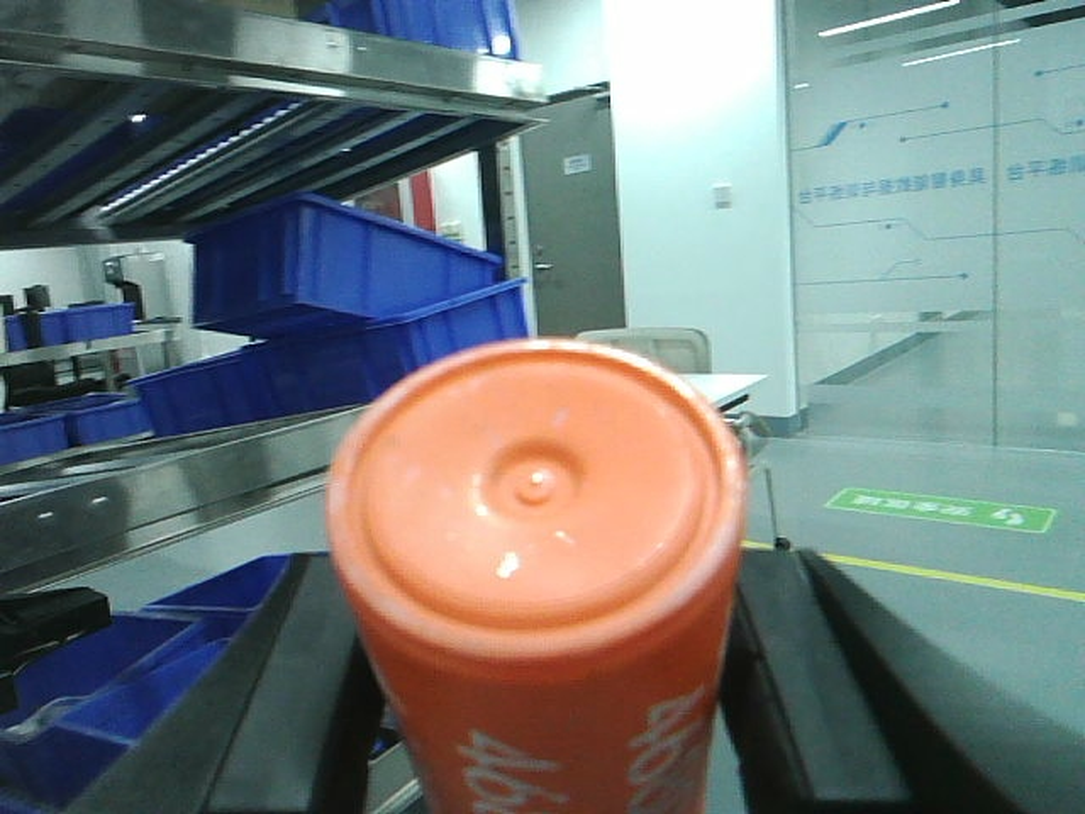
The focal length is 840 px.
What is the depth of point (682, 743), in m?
0.09
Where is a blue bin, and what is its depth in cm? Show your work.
Position in the image: (302, 262)
Edge pixels: (332, 200), (352, 322)
Size in pixels = √((352 - 332)² + (322 - 200)²) = 124 px
Real size ≈ 18.9 cm
Depth = focal length · real size / size in pixels = 840 · 18.9 / 124 = 128.0 cm
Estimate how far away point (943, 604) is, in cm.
337.3
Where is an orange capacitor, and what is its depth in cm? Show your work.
Position in the image: (536, 501)
Edge pixels: (339, 576), (734, 576)
Size in pixels = 734 - 339 = 395 px
Real size ≈ 3.8 cm
Depth = focal length · real size / size in pixels = 840 · 3.8 / 395 = 8.1 cm
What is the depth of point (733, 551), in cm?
8.0
